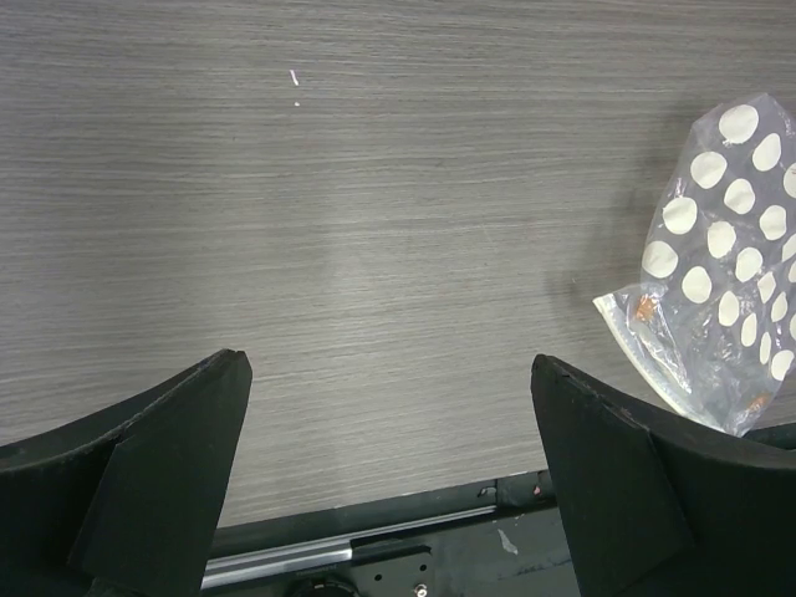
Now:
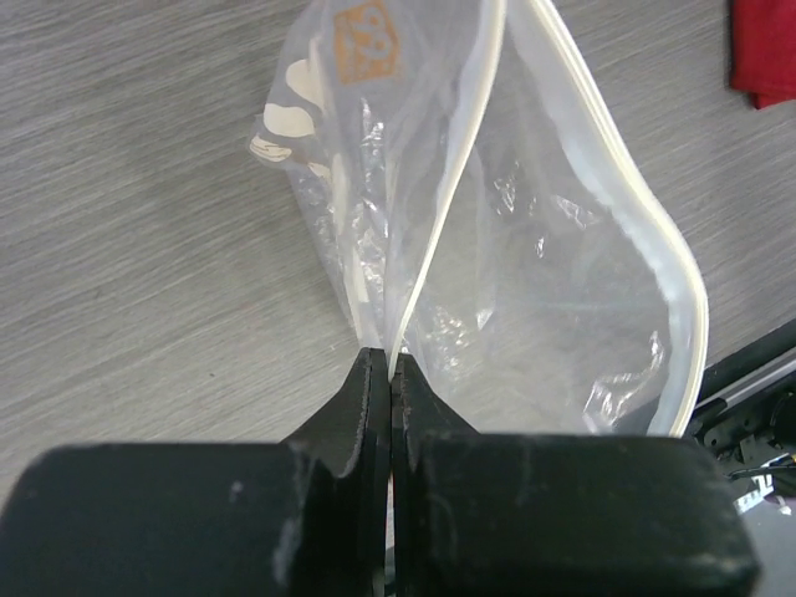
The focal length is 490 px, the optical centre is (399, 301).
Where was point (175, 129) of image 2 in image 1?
[543, 65]
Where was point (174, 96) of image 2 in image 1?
[553, 41]
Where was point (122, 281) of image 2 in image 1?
[459, 161]
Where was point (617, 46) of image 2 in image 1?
out of view
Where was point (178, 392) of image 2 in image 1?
[457, 267]
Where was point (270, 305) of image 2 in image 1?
[547, 227]
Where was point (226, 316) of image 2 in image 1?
[515, 222]
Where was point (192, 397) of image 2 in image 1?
[464, 276]
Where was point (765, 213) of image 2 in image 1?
out of view
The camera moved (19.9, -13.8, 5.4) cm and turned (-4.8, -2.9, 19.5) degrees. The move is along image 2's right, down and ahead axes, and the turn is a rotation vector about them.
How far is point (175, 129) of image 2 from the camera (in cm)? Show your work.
Match in image 1: (543, 65)
Lens distortion: small
Without the rotation = (543, 65) rotated by (4.8, 2.9, -19.5) degrees = (477, -32)
Disparity in x = 477 − 175 = 302 px
Pixels from centre = 477 − 399 = 78 px
Depth = (focal length × move right − pixels from centre × move ahead) / disparity = (490 × 19.9 − 78 × 5.4) / 302 = (9751 − 421.2) / 302 = 9329.8 / 302 = 30.9 cm
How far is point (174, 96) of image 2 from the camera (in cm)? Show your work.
Match in image 1: (553, 41)
Lens distortion: small
Without the rotation = (553, 41) rotated by (4.8, 2.9, -19.5) degrees = (479, -62)
Disparity in x = 479 − 174 = 305 px
Pixels from centre = 479 − 399 = 80 px
Depth = (focal length × move right − pixels from centre × move ahead) / disparity = (490 × 19.9 − 80 × 5.4) / 305 = (9751 − 432) / 305 = 9319 / 305 = 30.6 cm
